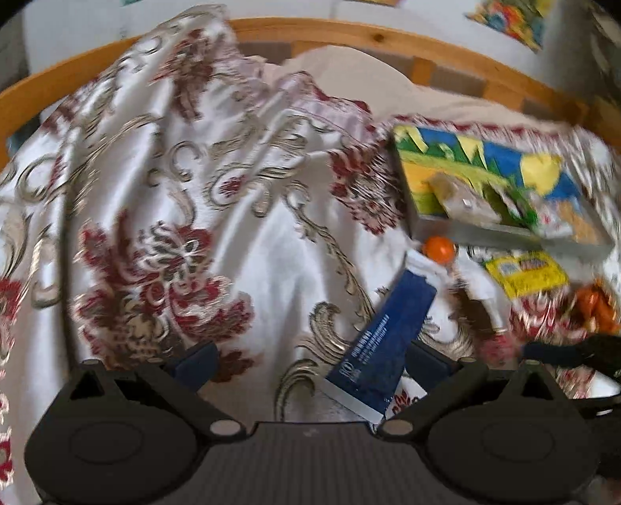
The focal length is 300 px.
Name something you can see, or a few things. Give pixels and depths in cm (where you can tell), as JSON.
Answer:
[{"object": "orange snack bag", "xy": [595, 309]}, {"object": "yellow packet", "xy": [523, 273], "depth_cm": 25.1}, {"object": "orange ball", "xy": [438, 249], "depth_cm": 27.9}, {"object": "dark blue packet", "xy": [389, 332], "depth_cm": 20.3}, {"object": "grey tray", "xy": [488, 234], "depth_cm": 28.3}]

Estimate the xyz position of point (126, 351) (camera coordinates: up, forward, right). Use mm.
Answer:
(-56, 142, -110)

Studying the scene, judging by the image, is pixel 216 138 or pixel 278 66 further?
pixel 278 66

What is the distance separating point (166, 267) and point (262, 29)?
0.56 meters

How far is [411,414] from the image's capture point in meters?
0.06

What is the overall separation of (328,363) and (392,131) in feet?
1.35

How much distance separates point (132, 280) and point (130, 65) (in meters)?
0.28

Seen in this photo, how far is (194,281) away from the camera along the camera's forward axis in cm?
20.6

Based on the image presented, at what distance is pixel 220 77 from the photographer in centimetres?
39.0

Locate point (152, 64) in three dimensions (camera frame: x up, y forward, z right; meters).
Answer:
(0.236, 0.270, -0.194)

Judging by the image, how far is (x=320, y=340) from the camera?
0.19 meters

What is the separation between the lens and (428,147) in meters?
0.45

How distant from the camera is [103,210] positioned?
0.509 ft

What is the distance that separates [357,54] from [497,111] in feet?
1.08

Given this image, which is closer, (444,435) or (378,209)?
(444,435)

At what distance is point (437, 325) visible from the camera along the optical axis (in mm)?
219

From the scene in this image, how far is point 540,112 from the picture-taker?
1.717 ft

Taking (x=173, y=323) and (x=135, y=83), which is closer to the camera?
(x=173, y=323)
